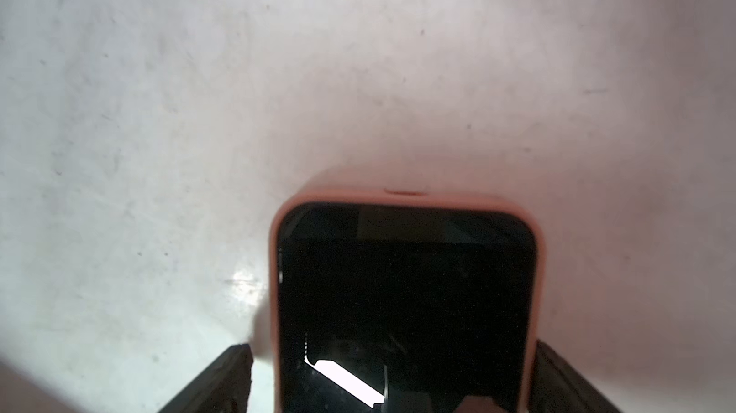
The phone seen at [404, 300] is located 2.8 cm from the end effector's fingertips.
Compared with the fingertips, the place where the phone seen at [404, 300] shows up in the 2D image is higher.
